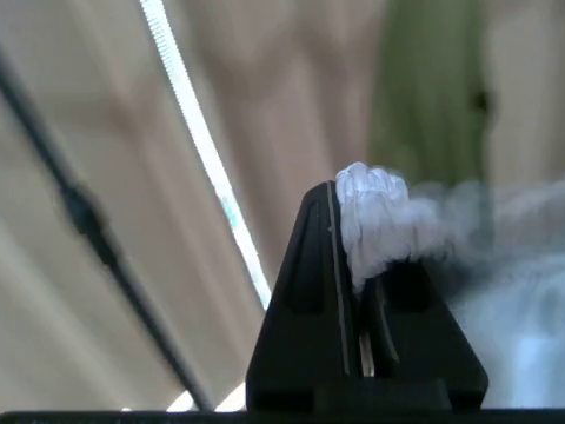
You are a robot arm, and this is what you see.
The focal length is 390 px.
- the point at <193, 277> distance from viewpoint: 84 cm
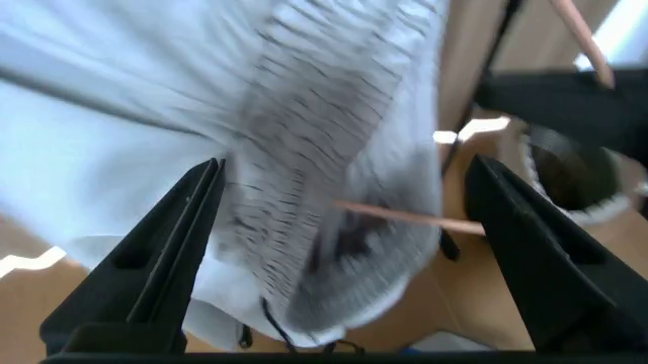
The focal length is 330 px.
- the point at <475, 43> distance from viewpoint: 96 cm
